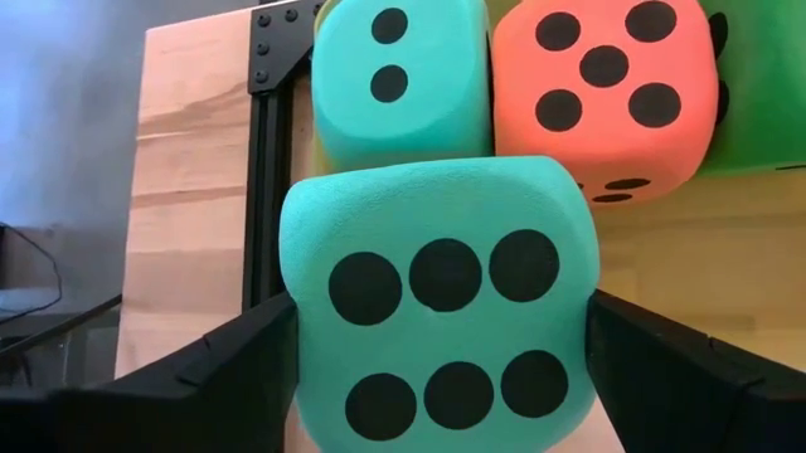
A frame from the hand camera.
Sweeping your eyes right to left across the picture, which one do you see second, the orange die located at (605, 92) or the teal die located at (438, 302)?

the teal die

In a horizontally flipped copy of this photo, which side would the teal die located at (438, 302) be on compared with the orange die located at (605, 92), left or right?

right

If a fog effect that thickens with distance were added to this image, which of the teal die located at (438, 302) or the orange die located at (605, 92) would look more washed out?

the orange die

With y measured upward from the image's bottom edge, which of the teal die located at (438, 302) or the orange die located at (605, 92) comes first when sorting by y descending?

the orange die

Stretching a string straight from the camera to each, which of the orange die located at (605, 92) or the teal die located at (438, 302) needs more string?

the orange die

